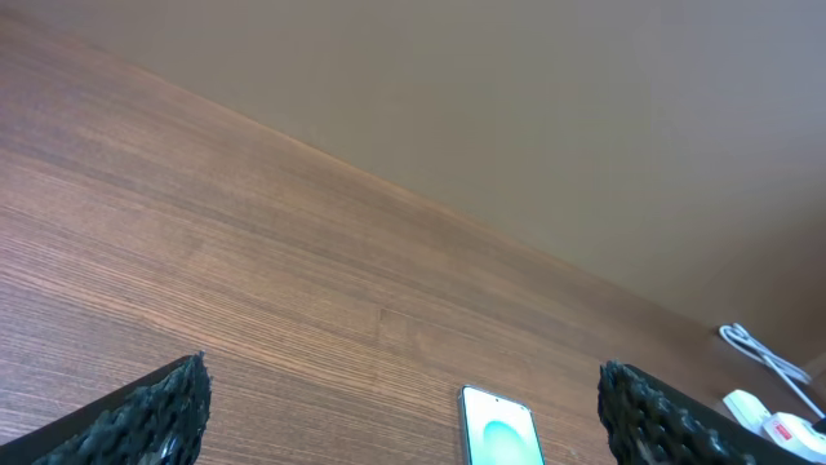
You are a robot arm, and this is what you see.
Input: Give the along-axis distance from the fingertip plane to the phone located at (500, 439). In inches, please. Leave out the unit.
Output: 5.8
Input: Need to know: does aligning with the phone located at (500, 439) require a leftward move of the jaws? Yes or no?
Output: no
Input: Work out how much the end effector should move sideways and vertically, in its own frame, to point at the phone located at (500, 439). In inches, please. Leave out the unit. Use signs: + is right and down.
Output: [2.6, 8.3]
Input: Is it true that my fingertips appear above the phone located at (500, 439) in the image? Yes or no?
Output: yes
